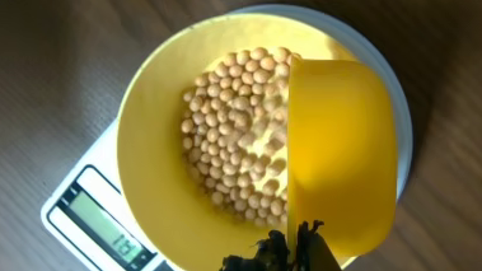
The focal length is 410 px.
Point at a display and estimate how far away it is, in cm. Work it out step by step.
Location: (98, 219)
Edge pixels: (75, 198), (135, 255)
Span in pixels = √((135 − 75)² + (255 − 198)²) = 83 px
True span ≈ 5.1 cm
Distance from the camera = focal length × true span ÷ span in pixels = 410 × 5.1 ÷ 83 = 25.2 cm
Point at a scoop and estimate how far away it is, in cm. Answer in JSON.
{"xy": [341, 139], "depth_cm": 11.4}
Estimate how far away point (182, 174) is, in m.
0.205
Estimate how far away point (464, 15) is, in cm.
23.2
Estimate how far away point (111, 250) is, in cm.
25.7
